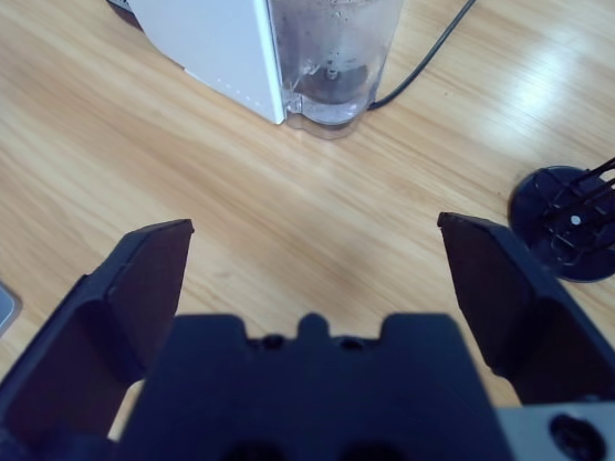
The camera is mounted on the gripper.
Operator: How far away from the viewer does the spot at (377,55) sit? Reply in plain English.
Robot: The distance between the lens and the spot at (377,55) is 25.1 cm.
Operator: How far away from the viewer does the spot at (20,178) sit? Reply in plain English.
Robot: The distance between the lens and the spot at (20,178) is 32.3 cm.
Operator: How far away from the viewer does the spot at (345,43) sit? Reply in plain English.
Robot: The distance between the lens and the spot at (345,43) is 22.0 cm.
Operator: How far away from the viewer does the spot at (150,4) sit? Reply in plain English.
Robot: The distance between the lens and the spot at (150,4) is 29.0 cm.
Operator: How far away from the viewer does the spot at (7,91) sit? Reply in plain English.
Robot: The distance between the lens and the spot at (7,91) is 35.5 cm.
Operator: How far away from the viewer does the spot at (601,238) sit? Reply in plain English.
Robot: The distance between the lens and the spot at (601,238) is 28.2 cm.
